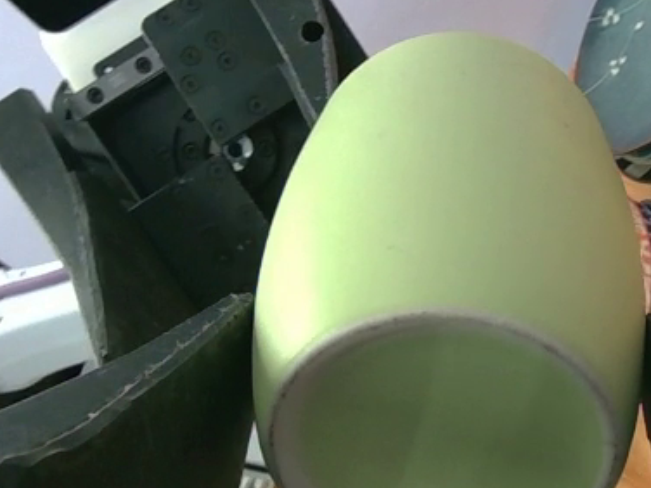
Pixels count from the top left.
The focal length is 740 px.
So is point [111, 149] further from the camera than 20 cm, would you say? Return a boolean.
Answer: True
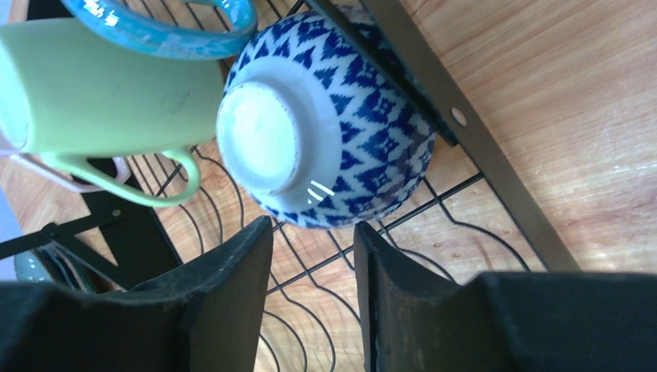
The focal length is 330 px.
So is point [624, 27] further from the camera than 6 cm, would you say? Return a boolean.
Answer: True
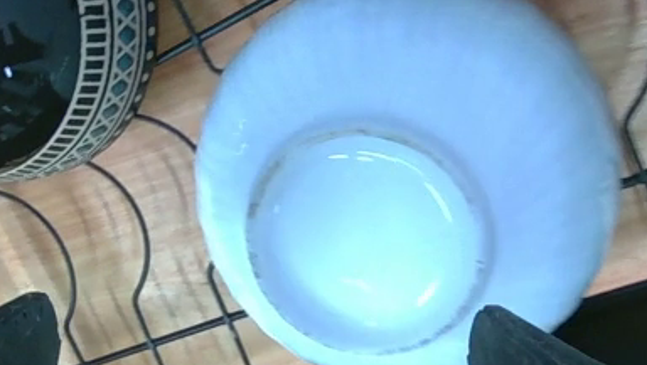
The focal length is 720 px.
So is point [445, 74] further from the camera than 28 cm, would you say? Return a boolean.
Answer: False
